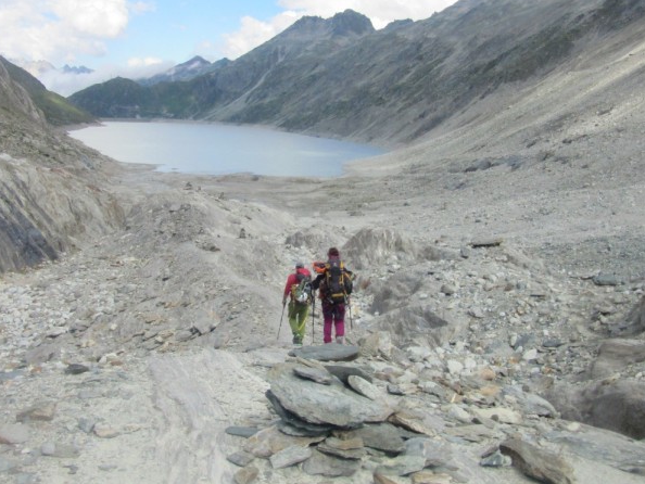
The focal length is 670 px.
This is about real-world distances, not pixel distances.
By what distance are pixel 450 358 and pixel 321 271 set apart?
257 centimetres

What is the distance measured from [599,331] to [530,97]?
5740cm

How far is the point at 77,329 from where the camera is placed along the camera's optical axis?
43.6 ft

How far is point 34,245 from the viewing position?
1891 centimetres

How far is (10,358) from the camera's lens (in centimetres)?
1104

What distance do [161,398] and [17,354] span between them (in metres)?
5.11

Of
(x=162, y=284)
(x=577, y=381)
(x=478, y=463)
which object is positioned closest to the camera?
(x=478, y=463)

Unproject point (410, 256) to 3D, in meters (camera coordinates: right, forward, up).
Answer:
(2.74, 20.69, -0.45)

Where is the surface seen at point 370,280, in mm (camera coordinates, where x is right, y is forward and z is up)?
(1277, 17680, -1012)

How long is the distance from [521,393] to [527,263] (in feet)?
24.5

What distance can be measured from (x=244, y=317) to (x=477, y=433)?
665 centimetres

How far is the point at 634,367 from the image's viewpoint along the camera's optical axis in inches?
361

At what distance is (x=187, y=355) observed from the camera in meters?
9.41

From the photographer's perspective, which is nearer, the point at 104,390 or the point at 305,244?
the point at 104,390

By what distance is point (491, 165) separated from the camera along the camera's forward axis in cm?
4419

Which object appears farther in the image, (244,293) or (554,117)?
(554,117)

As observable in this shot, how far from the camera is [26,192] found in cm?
1974

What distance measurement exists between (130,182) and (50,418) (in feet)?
135

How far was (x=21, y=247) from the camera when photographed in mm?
18407

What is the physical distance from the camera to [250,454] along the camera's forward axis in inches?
258

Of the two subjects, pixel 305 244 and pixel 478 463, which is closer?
pixel 478 463

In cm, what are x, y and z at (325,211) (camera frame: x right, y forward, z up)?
(16, 3981, 186)

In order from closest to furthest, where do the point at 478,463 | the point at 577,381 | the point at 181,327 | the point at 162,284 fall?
the point at 478,463 → the point at 577,381 → the point at 181,327 → the point at 162,284
